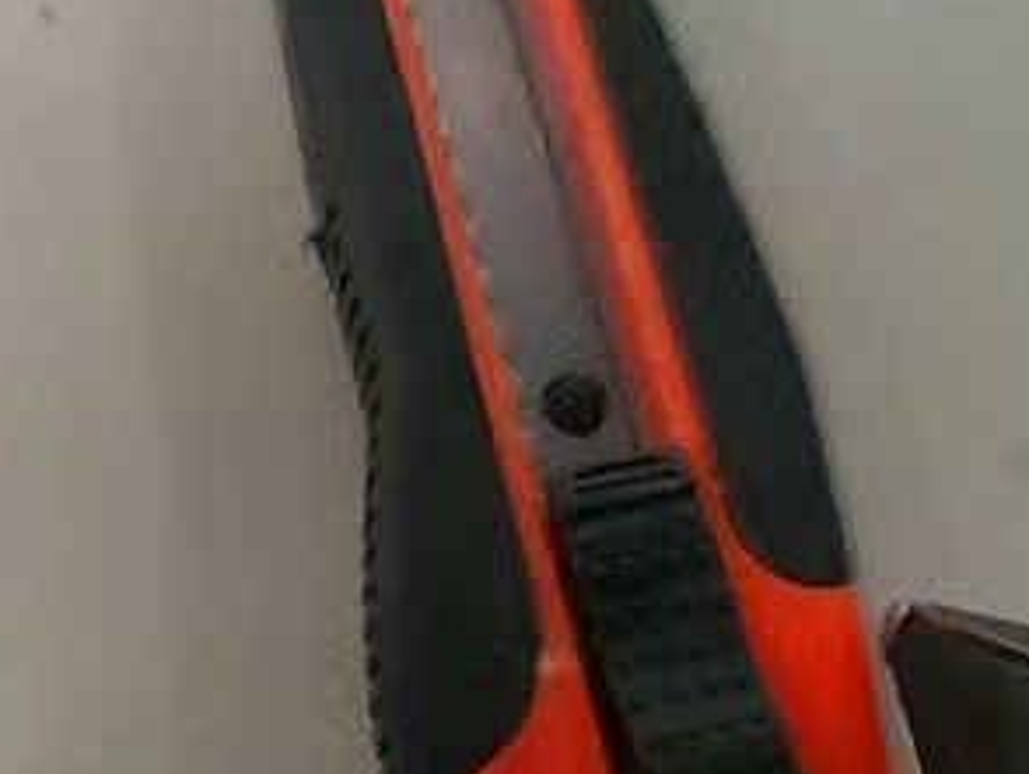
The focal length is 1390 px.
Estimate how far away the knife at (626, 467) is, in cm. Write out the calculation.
Physical size ≈ 3.6 cm
Edges: (364, 505), (821, 440)
Apparent size = √((821 - 364)² + (505 - 440)²) = 462 px
Depth = focal length · physical size / apparent size = 1390 · 3.6 / 462 = 10.8 cm
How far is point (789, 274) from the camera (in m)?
0.12
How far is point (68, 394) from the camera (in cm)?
12.0
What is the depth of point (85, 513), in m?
0.12
